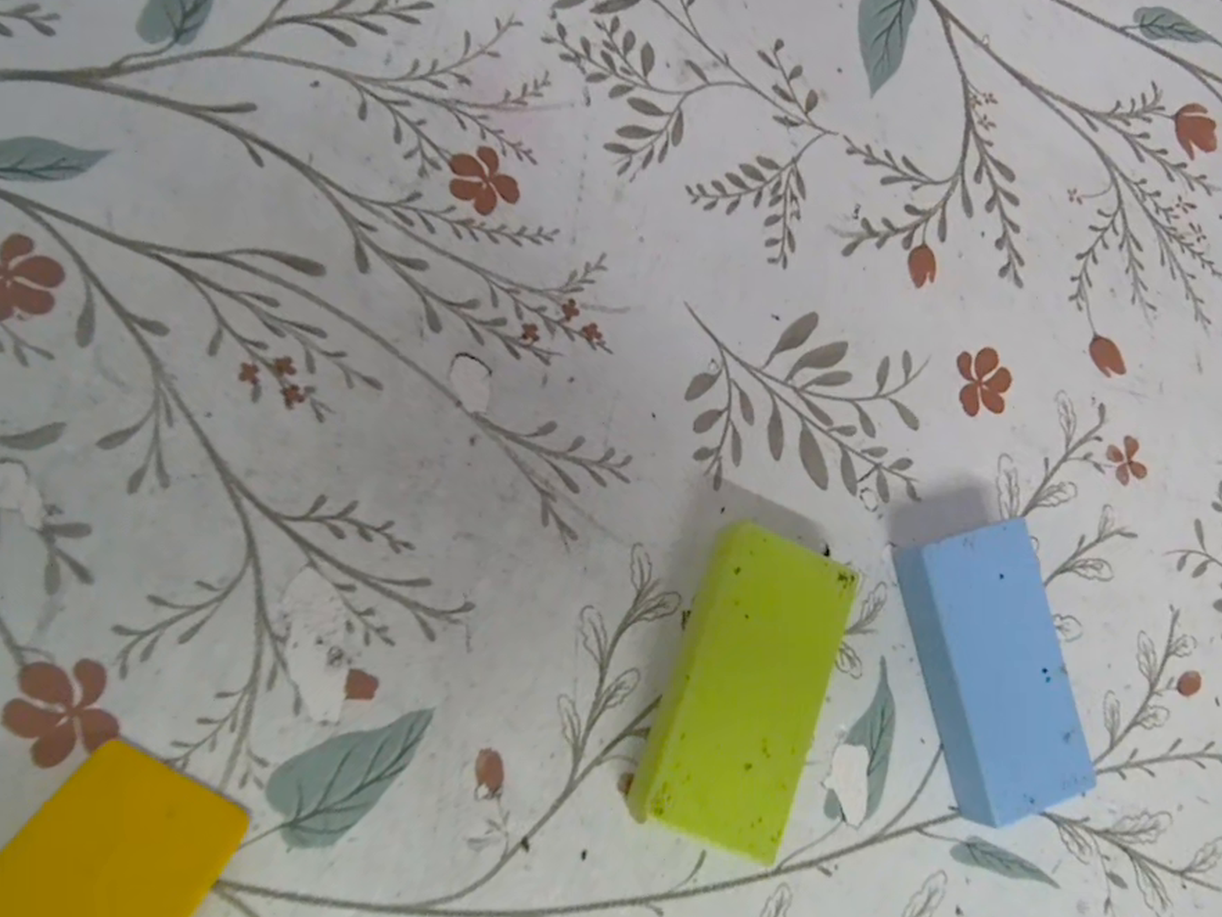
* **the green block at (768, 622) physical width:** 3.1 centimetres
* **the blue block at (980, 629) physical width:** 3.2 centimetres
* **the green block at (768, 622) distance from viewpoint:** 19.5 centimetres
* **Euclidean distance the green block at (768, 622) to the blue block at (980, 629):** 5.1 centimetres
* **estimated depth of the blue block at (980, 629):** 21.0 centimetres
